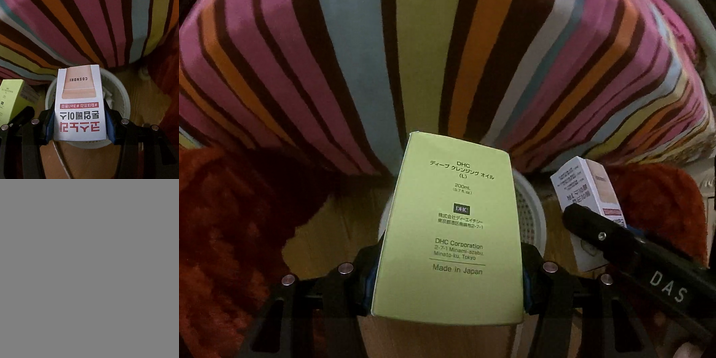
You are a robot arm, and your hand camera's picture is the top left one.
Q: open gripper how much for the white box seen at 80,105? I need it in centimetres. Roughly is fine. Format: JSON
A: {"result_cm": 4}
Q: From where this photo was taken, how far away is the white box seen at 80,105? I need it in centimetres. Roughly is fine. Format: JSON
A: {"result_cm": 9}
